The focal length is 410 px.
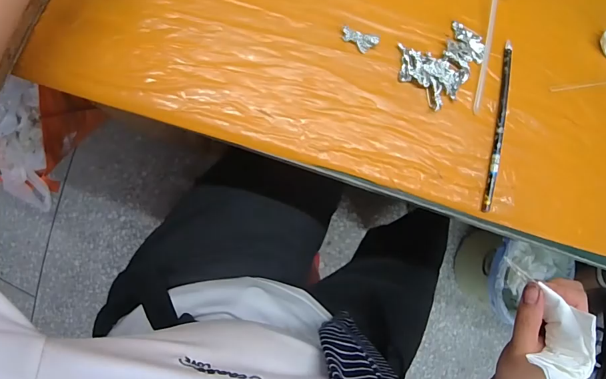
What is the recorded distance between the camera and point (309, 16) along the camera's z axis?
33.3 cm

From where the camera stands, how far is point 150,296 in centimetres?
37.8

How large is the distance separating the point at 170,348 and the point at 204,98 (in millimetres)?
198

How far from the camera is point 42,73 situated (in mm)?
298

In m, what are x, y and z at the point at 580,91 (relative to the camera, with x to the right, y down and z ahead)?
(0.311, -0.102, 0.371)

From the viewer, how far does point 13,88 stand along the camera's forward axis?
0.580 metres

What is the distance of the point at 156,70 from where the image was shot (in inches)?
12.23

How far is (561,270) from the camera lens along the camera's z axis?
923 millimetres

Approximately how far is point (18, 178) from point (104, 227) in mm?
405

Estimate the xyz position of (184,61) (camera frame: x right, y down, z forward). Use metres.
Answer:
(-0.096, -0.104, 0.315)

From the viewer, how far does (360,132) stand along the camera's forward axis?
0.335 metres

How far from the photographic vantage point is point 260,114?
1.059 ft

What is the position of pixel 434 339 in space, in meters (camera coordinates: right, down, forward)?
(0.393, 0.443, 1.115)

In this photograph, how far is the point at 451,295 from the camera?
3.714ft
